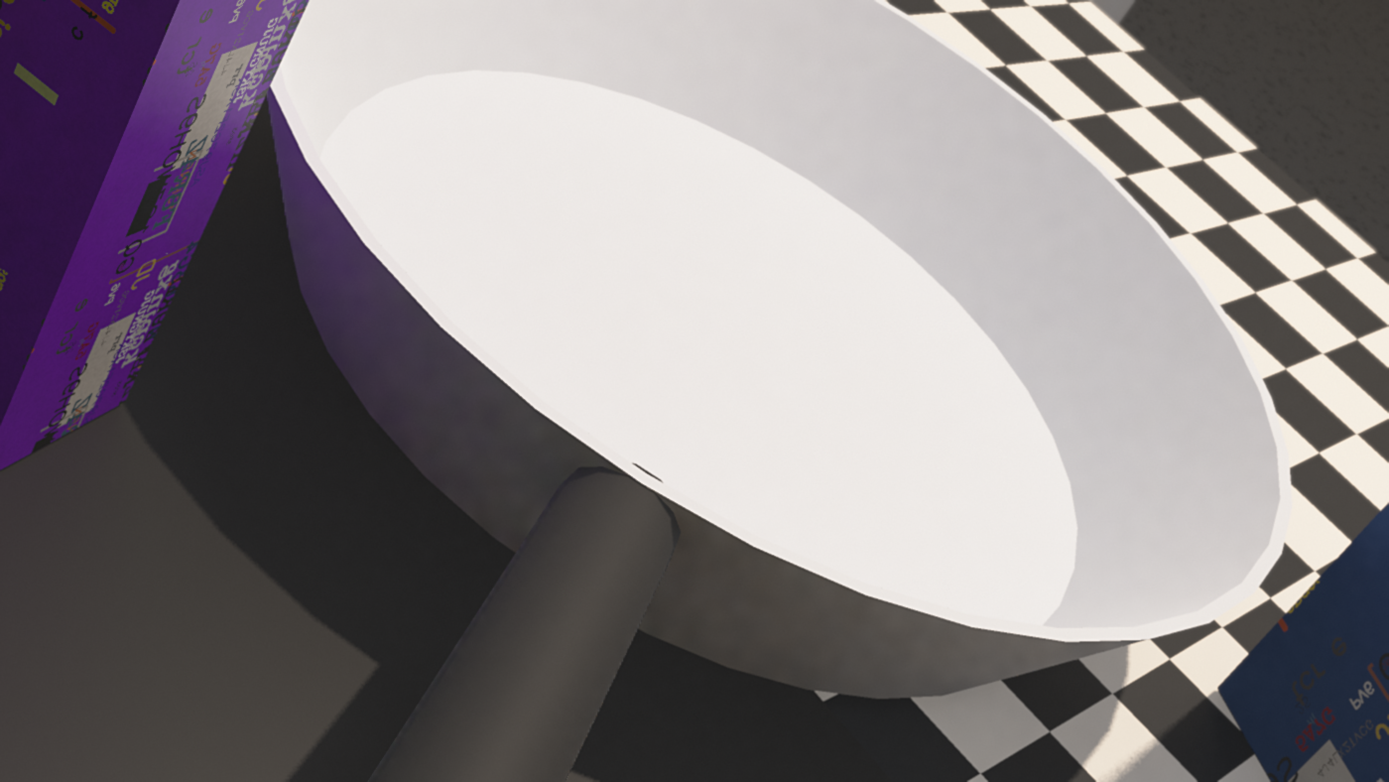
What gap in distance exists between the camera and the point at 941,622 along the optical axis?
1.197 feet

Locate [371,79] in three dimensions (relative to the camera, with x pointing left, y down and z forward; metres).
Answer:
(0.071, -0.068, 0.478)

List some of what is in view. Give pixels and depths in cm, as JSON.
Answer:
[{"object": "pan", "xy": [759, 353], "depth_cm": 47.8}]

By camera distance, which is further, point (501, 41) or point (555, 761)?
point (501, 41)

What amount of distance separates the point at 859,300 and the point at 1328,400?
17.7cm

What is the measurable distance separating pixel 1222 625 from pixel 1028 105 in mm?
139

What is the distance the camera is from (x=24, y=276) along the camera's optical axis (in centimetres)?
32.2

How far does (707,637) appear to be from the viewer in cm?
39.0

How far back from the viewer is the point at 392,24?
48.3cm

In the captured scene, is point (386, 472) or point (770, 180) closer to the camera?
point (386, 472)

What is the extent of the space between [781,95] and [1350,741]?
212 mm

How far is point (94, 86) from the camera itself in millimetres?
304

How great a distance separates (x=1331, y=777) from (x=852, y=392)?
130 millimetres

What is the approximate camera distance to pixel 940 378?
509 millimetres

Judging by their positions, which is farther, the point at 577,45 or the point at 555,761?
the point at 577,45

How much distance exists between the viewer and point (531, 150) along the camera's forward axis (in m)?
0.496

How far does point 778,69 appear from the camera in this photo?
549mm

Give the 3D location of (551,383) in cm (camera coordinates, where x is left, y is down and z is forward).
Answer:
(2.8, -0.1, 43.2)
